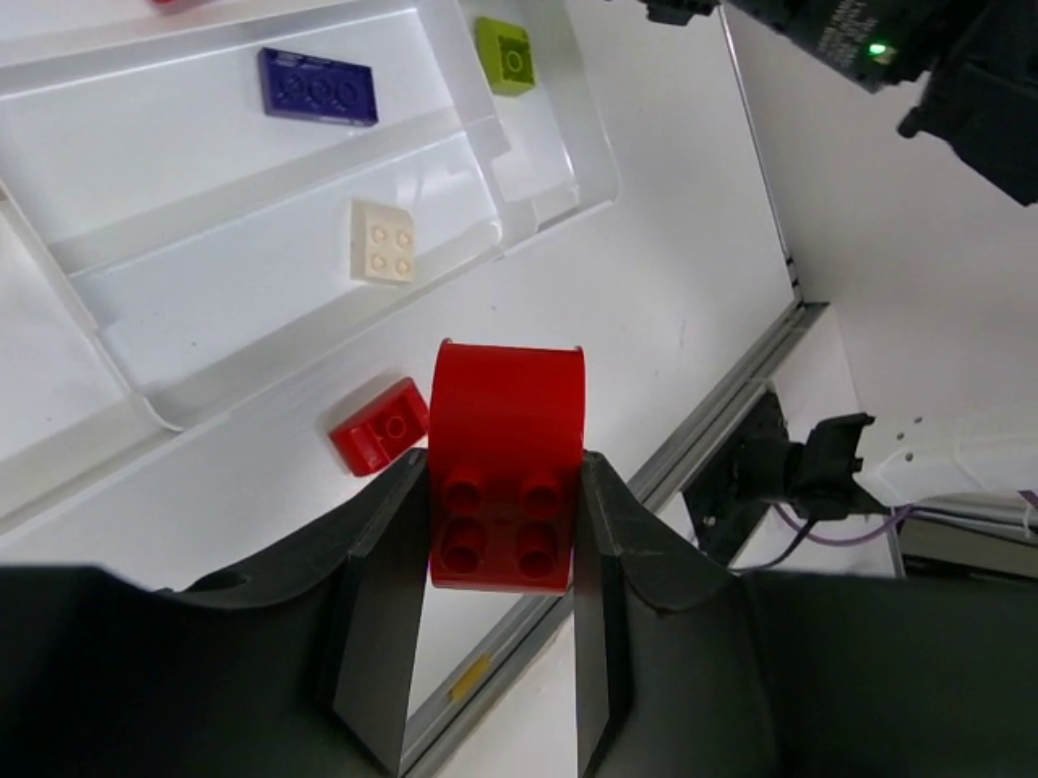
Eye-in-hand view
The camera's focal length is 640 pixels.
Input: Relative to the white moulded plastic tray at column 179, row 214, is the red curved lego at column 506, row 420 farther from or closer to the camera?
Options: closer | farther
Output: closer
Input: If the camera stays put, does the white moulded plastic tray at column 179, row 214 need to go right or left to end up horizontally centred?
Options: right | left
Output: right
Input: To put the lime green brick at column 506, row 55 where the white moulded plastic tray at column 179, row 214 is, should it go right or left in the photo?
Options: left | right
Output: left
